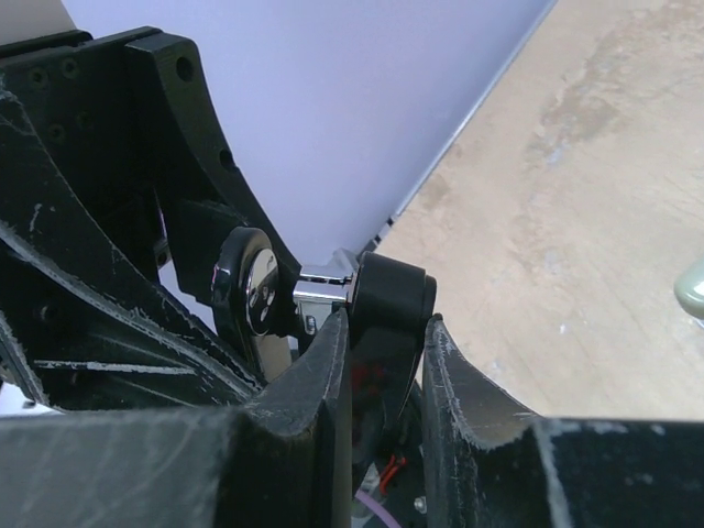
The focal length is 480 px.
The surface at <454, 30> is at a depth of 57.2 centimeters.
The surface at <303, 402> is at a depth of 8.3 centimeters.
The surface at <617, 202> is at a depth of 37.1 centimeters.
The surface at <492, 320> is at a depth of 43.3 centimeters.
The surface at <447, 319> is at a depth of 48.0 centimeters.
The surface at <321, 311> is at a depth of 16.1 centimeters.
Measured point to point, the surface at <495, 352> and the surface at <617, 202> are 16.3 centimeters apart.
